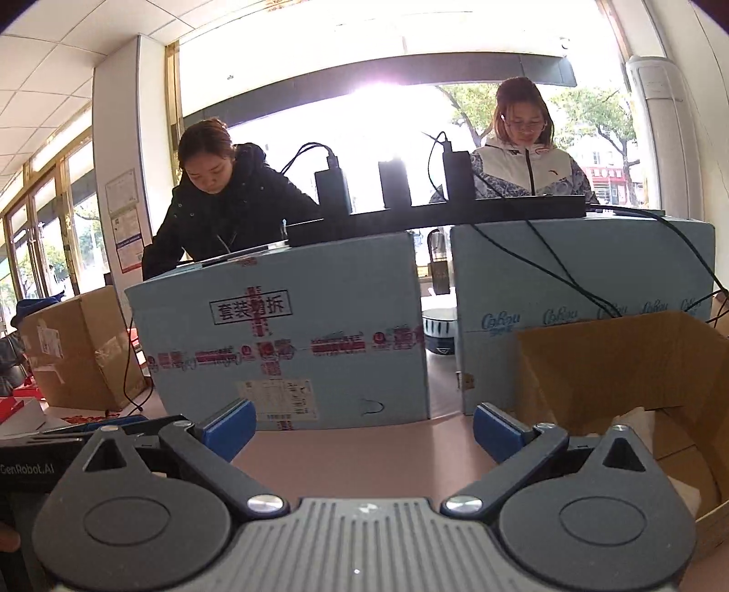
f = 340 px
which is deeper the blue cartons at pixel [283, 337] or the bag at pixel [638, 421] the blue cartons
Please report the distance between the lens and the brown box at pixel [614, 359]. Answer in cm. 38.3 cm
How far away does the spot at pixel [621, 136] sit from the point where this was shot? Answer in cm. 268.5 cm
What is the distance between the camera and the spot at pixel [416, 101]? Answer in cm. 298.3 cm
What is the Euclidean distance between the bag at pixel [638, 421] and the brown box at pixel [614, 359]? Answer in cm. 14.1 cm
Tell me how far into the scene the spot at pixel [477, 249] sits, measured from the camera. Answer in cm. 40.4 cm
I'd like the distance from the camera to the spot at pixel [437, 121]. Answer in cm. 305.4 cm
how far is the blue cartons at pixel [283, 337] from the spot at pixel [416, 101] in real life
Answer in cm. 347.5 cm
